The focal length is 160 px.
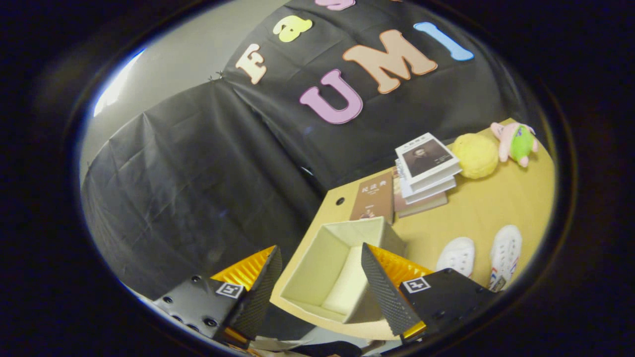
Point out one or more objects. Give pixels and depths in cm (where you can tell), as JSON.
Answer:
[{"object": "storage box", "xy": [327, 267], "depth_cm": 39.7}, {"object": "table", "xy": [496, 208]}]

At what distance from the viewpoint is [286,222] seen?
2.960ft

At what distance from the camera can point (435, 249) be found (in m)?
0.30

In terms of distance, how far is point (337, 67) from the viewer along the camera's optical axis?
0.61 m

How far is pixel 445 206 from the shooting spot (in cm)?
36.9

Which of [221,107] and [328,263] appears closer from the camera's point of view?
[328,263]

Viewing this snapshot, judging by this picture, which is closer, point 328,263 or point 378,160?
point 328,263

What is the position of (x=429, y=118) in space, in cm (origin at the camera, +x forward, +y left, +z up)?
(60.7, -53.9, 37.8)

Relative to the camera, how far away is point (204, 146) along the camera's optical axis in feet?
2.40

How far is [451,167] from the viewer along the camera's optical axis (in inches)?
13.28

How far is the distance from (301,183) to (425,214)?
2.507ft

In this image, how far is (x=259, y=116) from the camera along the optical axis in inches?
38.65

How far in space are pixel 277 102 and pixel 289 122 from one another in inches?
7.00

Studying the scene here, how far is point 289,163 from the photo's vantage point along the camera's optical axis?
1.02 m

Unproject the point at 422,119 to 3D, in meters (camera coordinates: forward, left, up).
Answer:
(0.633, -0.509, 0.372)

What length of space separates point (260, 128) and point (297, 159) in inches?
14.00

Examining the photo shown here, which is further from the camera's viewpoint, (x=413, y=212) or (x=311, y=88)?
(x=311, y=88)

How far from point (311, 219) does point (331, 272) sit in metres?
0.61
